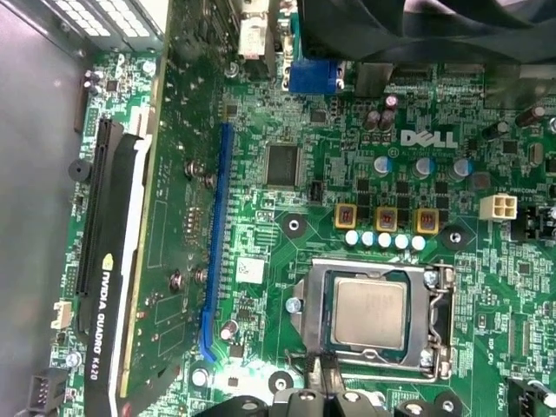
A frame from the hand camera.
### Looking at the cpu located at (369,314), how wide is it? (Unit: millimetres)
Measured across, the cpu located at (369,314) comes to 32mm.

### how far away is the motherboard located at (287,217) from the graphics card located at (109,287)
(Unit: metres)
The graphics card located at (109,287) and the motherboard located at (287,217) are 0.089m apart.

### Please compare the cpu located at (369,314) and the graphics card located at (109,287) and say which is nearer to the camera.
In this photo, of the cpu located at (369,314) and the graphics card located at (109,287), the one closer to the camera is the graphics card.

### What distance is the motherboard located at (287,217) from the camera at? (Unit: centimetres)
Looking through the camera, the motherboard located at (287,217) is about 16.7cm away.

